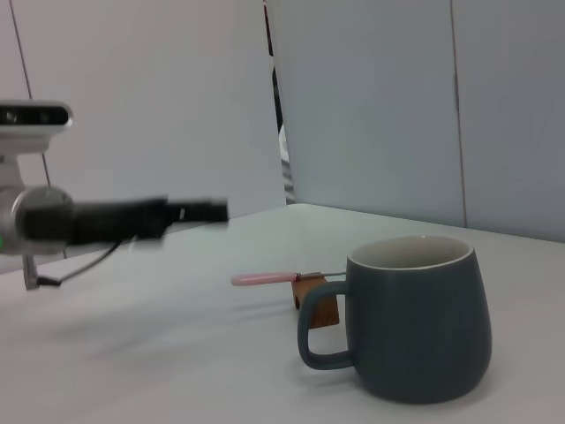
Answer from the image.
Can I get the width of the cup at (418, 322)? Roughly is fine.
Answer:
0.12 meters
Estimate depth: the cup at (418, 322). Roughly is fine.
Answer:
0.32 meters
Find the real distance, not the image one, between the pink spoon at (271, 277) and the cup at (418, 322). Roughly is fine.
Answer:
0.21 meters
